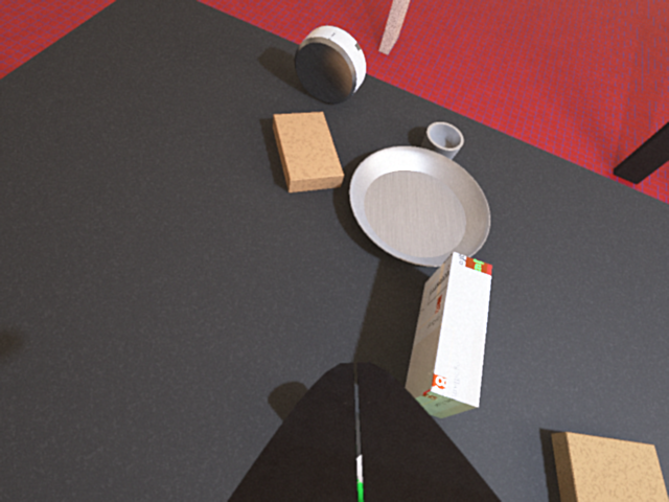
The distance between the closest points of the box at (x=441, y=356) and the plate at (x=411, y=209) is 10 mm.
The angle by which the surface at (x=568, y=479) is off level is 89°.
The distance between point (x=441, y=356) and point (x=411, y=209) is 198 mm.
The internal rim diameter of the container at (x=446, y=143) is 41 mm.
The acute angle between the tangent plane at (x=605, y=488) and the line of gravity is 90°.
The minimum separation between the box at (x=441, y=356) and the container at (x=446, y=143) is 172 mm.
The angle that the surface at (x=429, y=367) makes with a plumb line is 0°.
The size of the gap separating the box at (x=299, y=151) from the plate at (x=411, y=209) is 10 mm.
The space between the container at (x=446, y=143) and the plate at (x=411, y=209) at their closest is 5 mm.
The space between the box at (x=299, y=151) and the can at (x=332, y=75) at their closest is 36 mm.
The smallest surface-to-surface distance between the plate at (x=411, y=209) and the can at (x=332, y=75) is 85 mm.
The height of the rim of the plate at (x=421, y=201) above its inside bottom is 18 mm.
